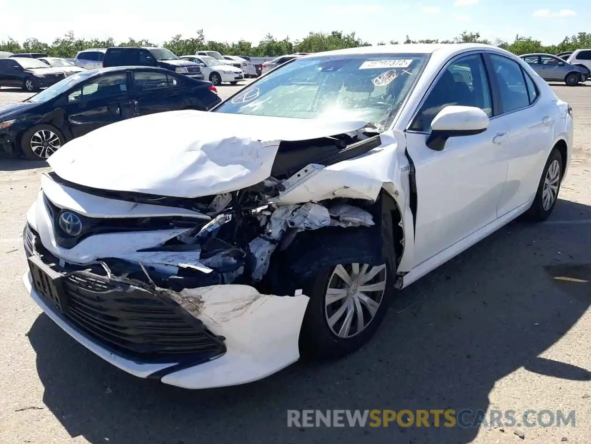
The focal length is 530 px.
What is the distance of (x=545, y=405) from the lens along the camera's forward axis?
2725 millimetres

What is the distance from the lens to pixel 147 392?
279 centimetres

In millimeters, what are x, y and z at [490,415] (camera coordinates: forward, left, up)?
(2662, -980, -969)

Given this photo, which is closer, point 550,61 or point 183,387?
point 183,387

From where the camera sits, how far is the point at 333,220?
9.41 ft

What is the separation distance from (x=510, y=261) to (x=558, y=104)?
5.74ft

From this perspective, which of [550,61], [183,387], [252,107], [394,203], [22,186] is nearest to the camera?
[183,387]

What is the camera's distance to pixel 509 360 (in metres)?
3.13

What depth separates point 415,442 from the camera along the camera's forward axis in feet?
8.11

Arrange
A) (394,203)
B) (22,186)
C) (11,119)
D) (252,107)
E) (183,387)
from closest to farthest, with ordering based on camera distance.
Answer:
(183,387) < (394,203) < (252,107) < (22,186) < (11,119)

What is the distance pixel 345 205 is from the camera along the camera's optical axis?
2992 millimetres

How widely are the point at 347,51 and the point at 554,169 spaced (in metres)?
2.56

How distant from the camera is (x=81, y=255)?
8.36ft

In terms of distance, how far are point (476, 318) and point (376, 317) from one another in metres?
0.85

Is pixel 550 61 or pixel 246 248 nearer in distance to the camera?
pixel 246 248

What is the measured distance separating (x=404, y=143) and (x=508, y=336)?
1.40 meters

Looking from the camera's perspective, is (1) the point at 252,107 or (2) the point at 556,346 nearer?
(2) the point at 556,346

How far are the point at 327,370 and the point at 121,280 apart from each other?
128cm

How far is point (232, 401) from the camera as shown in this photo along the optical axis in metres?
2.74

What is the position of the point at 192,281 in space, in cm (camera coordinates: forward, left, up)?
(232, 45, -26)

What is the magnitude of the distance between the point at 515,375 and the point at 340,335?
1011 mm

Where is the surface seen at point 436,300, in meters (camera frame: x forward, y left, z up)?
(3.86, -1.02, -0.57)

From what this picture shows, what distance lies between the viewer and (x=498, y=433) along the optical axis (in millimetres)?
2539
